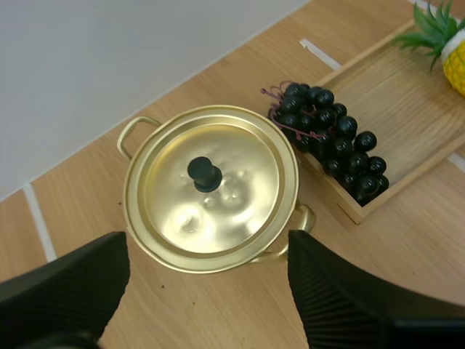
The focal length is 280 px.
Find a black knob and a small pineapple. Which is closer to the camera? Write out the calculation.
Black knob: pixel (207, 176), depth ≈ 24.5 cm
Small pineapple: pixel (443, 35), depth ≈ 30.9 cm
Comparison: 24.5 < 30.9
Closer to the camera: black knob
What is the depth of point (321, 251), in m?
0.09
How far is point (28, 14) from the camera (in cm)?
26.3
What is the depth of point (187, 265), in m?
0.25
